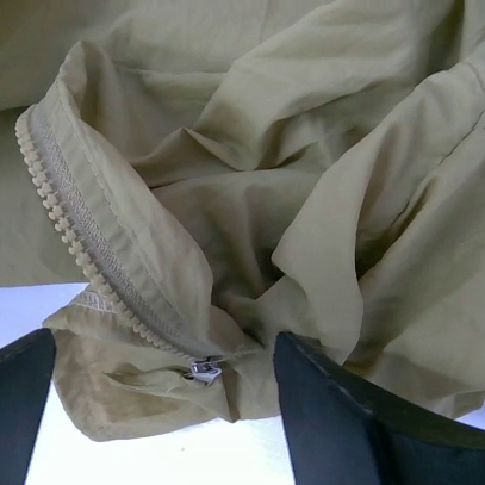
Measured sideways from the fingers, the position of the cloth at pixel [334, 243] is 2 inches right.
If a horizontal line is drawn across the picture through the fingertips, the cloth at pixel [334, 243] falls above it.
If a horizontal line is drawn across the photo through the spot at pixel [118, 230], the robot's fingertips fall below it.
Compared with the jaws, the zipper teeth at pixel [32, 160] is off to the left.
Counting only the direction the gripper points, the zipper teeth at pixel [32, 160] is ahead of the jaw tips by 1 inch.
